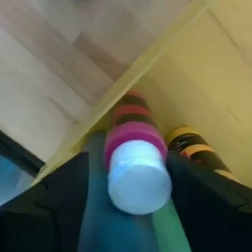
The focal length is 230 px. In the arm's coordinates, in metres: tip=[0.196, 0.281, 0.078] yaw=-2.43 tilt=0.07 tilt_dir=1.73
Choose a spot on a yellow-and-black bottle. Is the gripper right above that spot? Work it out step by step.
Yellow-and-black bottle: at (196, 150)
Where the gripper would land: (133, 163)
Offset right in the image ≈ 0.047 m
Offset up in the image ≈ -0.019 m (measured in the arm's xy plane; from this camera angle, the point appears above the landing spot)
Image right, in the arm's axes = (cos(yaw), sin(yaw)) = (cos(-2.43), sin(-2.43)) = (-0.757, -0.653)
Image up, in the arm's axes = (-sin(yaw), cos(yaw)) = (0.653, -0.757)
Move = offset right · image right + offset up · image up = 0.047 · (-0.757, -0.653) + (-0.019) · (0.653, -0.757) = (-0.048, -0.016) m
Target = tip + move = (0.196, 0.281) + (-0.048, -0.016) = (0.148, 0.265) m
Distance to move = √((-0.048)² + (-0.016)²) = 0.051 m
Lined up (within 0.02 m)? 0.051 ≥ 0.02, so no
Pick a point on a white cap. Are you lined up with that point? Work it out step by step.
White cap: at (134, 164)
Where the gripper would land: (133, 163)
Offset right in the image ≈ 0.000 m
Offset up in the image ≈ 0.008 m
Image right, in the arm's axes = (cos(yaw), sin(yaw)) = (cos(-2.43), sin(-2.43)) = (-0.757, -0.653)
Image up, in the arm's axes = (-sin(yaw), cos(yaw)) = (0.653, -0.757)
Move = offset right · image right + offset up · image up = 0.000 · (-0.757, -0.653) + 0.008 · (0.653, -0.757) = (0.005, -0.006) m
Target = tip + move = (0.196, 0.281) + (0.005, -0.006) = (0.201, 0.275) m
Distance to move = √(0.005² + (-0.006)²) = 0.008 m
Lined up (within 0.02 m)? 0.008 < 0.02, so yes
